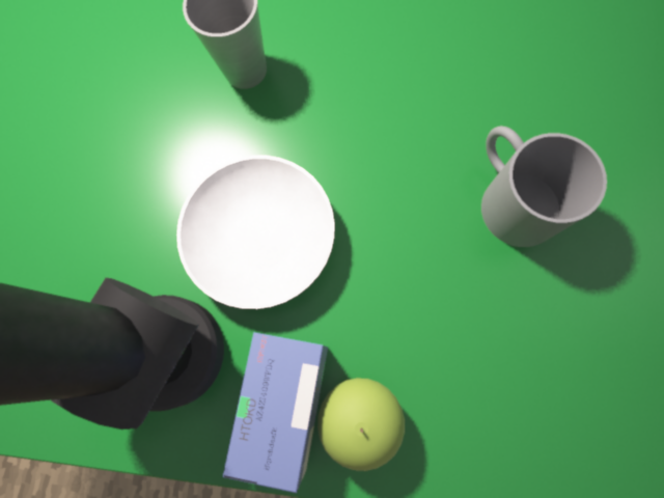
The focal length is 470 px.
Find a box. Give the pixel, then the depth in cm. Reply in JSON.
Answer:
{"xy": [276, 412], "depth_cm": 40.8}

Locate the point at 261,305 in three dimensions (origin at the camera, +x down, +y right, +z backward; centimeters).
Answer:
(5.6, -7.0, -46.7)

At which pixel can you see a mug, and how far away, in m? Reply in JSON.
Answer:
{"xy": [543, 185], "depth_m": 0.519}

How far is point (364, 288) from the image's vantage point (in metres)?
0.507

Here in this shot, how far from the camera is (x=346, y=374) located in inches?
19.23

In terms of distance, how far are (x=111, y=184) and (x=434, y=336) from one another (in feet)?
1.337

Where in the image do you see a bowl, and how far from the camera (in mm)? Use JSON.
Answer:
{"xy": [255, 231], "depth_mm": 523}

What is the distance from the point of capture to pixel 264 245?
0.520 meters

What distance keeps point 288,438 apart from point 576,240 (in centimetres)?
36.4

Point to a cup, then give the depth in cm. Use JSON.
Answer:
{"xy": [233, 46], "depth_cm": 47.8}

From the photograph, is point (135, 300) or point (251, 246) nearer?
point (135, 300)

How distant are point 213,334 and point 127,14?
0.434m

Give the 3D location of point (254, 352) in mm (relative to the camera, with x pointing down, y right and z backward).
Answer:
(93, -70, -420)

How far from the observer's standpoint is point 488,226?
513 mm

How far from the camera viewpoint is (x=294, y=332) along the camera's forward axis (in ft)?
1.643

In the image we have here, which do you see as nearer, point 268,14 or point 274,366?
point 274,366

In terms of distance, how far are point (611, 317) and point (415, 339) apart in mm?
205

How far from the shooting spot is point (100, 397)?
353mm

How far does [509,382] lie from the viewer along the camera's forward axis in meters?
0.479

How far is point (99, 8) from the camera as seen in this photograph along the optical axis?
1.984 ft

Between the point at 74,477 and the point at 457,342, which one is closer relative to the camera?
the point at 457,342
